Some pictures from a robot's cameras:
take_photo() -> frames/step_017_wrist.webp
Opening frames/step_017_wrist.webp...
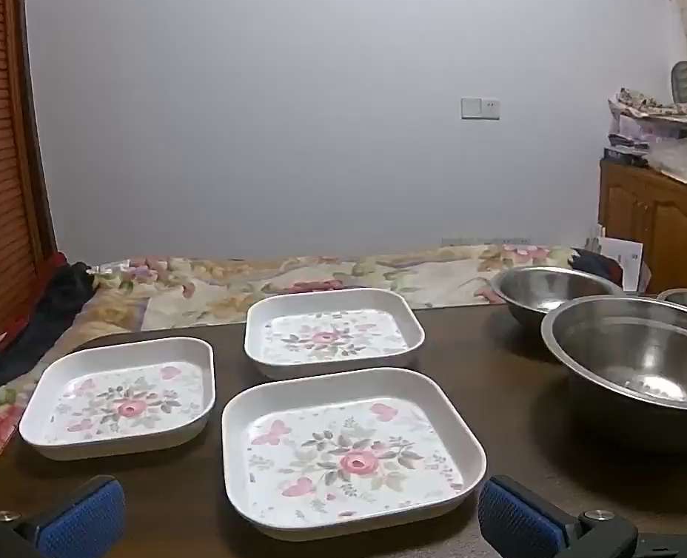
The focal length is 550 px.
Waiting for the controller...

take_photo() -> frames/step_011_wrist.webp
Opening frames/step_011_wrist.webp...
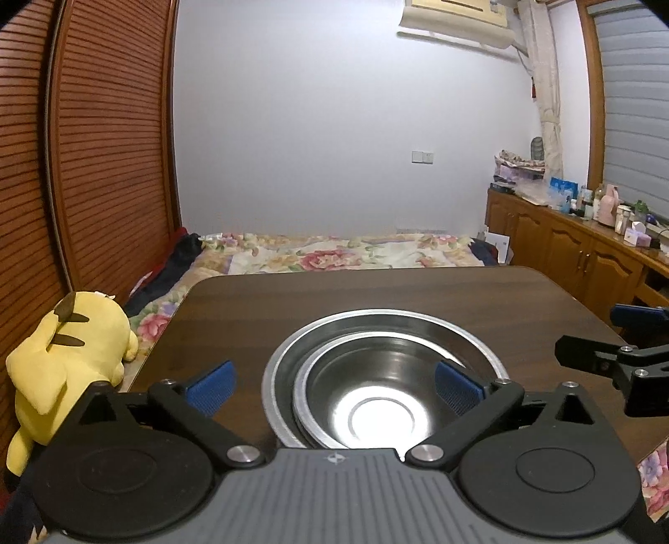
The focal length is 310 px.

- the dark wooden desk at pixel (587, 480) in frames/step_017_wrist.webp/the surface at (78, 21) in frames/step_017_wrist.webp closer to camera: the dark wooden desk at pixel (587, 480) in frames/step_017_wrist.webp
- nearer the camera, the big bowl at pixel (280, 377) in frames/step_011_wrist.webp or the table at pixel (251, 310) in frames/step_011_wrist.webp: the big bowl
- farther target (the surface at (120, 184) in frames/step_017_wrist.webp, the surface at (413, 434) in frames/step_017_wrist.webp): the surface at (120, 184) in frames/step_017_wrist.webp
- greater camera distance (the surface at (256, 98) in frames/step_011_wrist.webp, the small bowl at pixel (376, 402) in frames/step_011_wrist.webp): the surface at (256, 98) in frames/step_011_wrist.webp
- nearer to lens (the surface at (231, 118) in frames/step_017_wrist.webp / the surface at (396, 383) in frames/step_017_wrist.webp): the surface at (396, 383) in frames/step_017_wrist.webp
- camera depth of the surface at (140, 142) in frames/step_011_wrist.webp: 35.4 inches
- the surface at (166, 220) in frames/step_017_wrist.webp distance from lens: 86.5 inches
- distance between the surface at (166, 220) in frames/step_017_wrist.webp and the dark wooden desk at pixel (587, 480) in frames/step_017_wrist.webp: 83.5 inches
